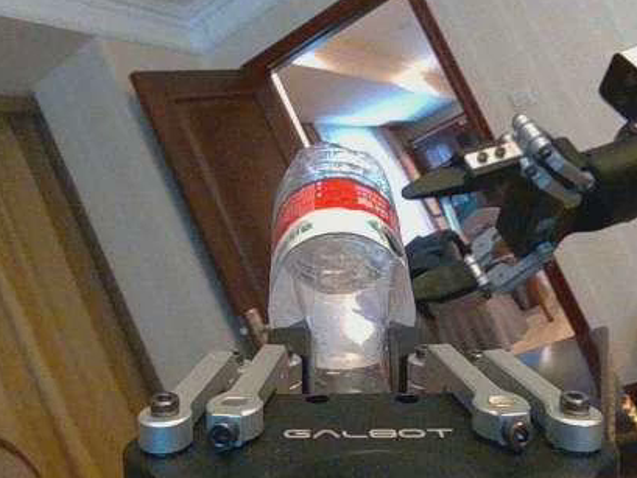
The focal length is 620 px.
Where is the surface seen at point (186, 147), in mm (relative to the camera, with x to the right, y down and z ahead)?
(-516, -360, 2373)

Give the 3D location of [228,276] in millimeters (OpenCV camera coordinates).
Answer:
(-336, 136, 2295)

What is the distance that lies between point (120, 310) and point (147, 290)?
594 millimetres

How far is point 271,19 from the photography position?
2.86 metres

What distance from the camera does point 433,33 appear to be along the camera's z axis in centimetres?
254.2

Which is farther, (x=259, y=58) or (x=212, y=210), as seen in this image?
(x=259, y=58)

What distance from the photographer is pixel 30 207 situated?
9.323ft

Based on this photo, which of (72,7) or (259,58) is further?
(259,58)

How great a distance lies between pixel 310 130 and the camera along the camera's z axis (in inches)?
118.23

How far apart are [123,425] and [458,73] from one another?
6.970ft

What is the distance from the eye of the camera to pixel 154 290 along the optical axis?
2473mm

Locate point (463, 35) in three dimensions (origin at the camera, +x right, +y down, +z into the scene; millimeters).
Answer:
(601, -848, 2495)

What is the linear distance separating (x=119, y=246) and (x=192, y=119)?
606mm

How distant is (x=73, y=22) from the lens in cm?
231.0

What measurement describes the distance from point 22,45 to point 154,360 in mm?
1333

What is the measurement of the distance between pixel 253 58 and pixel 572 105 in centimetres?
147.1

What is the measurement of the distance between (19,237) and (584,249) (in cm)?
241.3

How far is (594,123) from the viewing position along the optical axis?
2.34 metres

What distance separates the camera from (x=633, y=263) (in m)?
2.37

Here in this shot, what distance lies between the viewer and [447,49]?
2.53 meters

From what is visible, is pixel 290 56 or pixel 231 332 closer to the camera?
pixel 231 332
